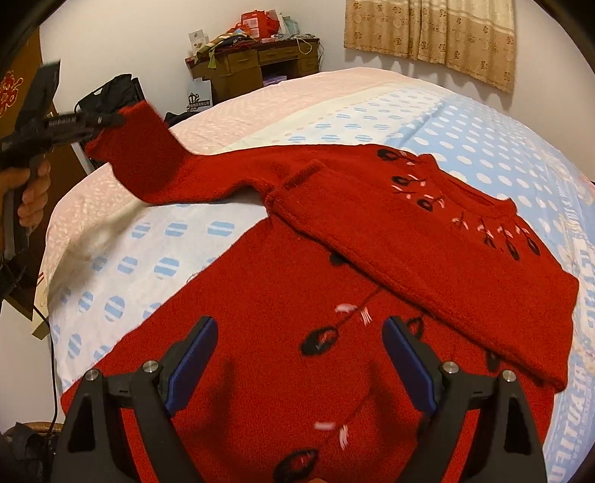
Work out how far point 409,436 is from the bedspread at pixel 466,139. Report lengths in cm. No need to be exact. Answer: 52 cm
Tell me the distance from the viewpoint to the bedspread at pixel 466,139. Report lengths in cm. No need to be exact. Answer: 36 cm
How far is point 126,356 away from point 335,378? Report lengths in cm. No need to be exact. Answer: 16 cm
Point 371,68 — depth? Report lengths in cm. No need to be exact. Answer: 95 cm
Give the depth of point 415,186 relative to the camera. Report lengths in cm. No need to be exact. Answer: 25 cm
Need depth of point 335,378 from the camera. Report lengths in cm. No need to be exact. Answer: 12 cm
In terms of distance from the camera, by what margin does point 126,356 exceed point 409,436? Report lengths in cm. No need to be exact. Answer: 4 cm
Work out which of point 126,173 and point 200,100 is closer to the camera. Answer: point 126,173
